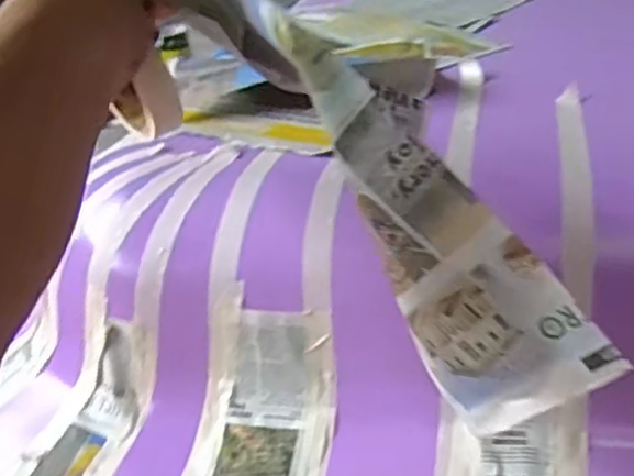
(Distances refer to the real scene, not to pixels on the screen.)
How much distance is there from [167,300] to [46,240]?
0.984ft

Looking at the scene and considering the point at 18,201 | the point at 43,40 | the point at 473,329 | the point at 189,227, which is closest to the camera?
the point at 18,201

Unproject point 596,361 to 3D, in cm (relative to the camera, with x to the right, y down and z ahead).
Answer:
(17.2, 7.5, 38.7)

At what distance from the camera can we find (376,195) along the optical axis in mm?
416

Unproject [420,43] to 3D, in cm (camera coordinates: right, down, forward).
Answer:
(14.6, -26.3, 93.6)

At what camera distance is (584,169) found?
1.828 feet

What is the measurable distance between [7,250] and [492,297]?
0.26 metres

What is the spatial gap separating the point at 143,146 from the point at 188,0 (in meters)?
0.26

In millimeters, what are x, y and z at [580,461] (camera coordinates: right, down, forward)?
(210, 178, 495)

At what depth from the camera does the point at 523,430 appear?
20.68 inches

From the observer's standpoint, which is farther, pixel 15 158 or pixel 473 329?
pixel 473 329

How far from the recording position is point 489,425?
18.66 inches

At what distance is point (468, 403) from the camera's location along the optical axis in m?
0.47

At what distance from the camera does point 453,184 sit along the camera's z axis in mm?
392

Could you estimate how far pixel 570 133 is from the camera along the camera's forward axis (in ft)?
2.03

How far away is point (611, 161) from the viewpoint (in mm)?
604

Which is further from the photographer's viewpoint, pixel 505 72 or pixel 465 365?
pixel 505 72

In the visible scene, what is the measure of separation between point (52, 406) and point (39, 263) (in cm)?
39.6

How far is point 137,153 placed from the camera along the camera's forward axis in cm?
73.2

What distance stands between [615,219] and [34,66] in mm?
454

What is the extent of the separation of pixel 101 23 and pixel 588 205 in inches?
14.40

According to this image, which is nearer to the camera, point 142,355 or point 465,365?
point 465,365

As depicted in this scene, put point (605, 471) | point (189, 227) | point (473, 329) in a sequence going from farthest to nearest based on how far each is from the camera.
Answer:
point (189, 227) → point (605, 471) → point (473, 329)
